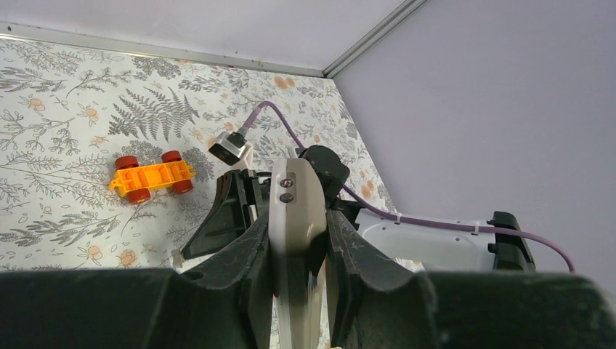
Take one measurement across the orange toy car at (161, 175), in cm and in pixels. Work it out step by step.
True span ≈ 11.1 cm
Edge pixels: (111, 182), (193, 172)
Span in the image = √((193 - 111)² + (182 - 172)²) = 83 px
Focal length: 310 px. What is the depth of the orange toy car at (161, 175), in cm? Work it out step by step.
Depth = focal length · true span / span in the image = 310 · 11.1 / 83 = 41.5 cm
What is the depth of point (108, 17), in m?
0.469
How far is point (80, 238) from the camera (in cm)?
36.5
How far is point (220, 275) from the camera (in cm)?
7.3
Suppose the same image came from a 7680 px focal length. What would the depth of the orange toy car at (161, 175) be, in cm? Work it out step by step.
Depth = focal length · true span / span in the image = 7680 · 11.1 / 83 = 1027.1 cm
